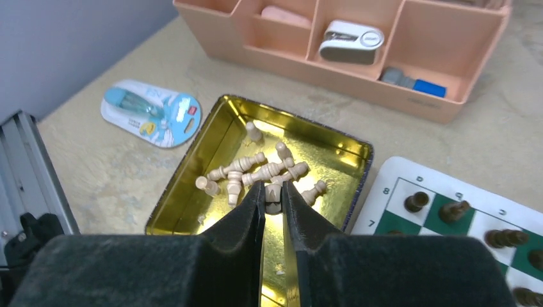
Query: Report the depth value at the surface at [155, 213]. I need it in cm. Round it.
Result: 27 centimetres
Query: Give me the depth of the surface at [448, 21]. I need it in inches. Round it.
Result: 10 inches
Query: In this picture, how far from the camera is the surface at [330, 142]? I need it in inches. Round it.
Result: 12 inches
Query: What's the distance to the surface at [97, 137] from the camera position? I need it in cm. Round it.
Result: 39 centimetres
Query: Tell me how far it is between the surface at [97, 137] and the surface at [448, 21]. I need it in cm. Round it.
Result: 44 centimetres
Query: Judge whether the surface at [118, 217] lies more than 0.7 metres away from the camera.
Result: No
